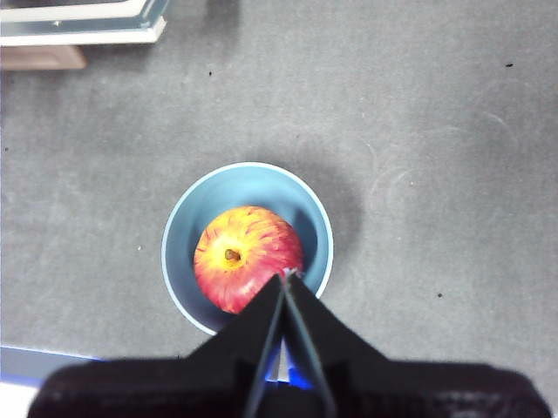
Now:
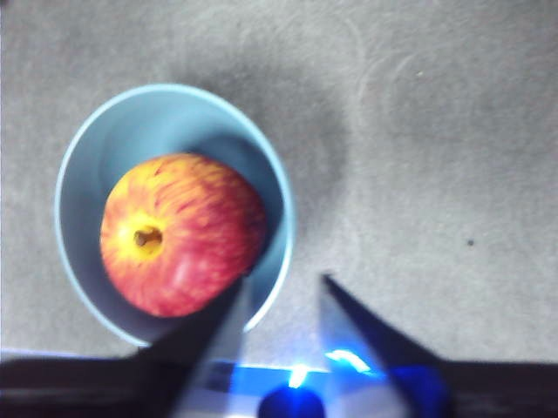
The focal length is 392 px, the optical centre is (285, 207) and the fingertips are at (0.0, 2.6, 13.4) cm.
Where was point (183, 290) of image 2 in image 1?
[255, 289]
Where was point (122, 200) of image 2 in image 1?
[221, 228]
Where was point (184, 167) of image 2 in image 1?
[265, 213]
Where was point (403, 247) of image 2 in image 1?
[394, 294]
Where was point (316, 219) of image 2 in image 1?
[335, 268]
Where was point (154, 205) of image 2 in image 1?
[245, 233]
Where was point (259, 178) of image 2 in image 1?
[302, 233]
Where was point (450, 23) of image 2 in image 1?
[431, 156]
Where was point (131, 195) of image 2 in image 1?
[229, 225]
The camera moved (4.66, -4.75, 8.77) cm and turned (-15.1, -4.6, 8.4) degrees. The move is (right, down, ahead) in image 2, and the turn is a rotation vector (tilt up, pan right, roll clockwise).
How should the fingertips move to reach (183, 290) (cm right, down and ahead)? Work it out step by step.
Same point in image 1: (255, 289)
Lens distortion: small
Without the rotation = (255, 289) rotated by (15.1, 4.6, -8.4) degrees = (291, 186)
Disparity in x = 291 - 183 = 108 px
Pixels from centre = 291 - 285 = 6 px
Depth = (focal length × move right - pixels from centre × move ahead) / disparity = (392 × 4.66 - 6 × 8.77) / 108 = (1826.72 - 52.62) / 108 = 1774.1 / 108 = 16.4 cm
Right of the camera = (x - centre x) × depth / focal length = (183 - 285) × 16.4 / 392 = -4.3 cm
Down from the camera = (y - centre y) × depth / focal length = (290 - 207) × 16.4 / 392 = 3.5 cm
Offset = (right, down, depth) - fingertips = (-4.3, 3.5, 16.4) - (0.0, 2.6, 13.4) = (-4.3, 0.9, 3.0) cm
Between the fingers? no
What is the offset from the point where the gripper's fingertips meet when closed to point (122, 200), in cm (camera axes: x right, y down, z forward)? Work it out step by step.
Same point in image 1: (221, 228)
Lens distortion: small
Without the rotation = (221, 228) rotated by (15.1, 4.6, -8.4) degrees = (248, 131)
Disparity in x = 248 - 122 = 126 px
Pixels from centre = 248 - 285 = -37 px
Depth = (focal length × move right - pixels from centre × move ahead) / disparity = (392 × 4.66 - (-37) × 8.77) / 126 = (1826.72 - (-324.49)) / 126 = 2151.21 / 126 = 17.1 cm
Right of the camera = (x - centre x) × depth / focal length = (122 - 285) × 17.1 / 392 = -7.1 cm
Down from the camera = (y - centre y) × depth / focal length = (200 - 207) × 17.1 / 392 = -0.3 cm
Offset = (right, down, depth) - fingertips = (-7.1, -0.3, 17.1) - (0.0, 2.6, 13.4) = (-7.1, -2.9, 3.7) cm
Between the fingers? no
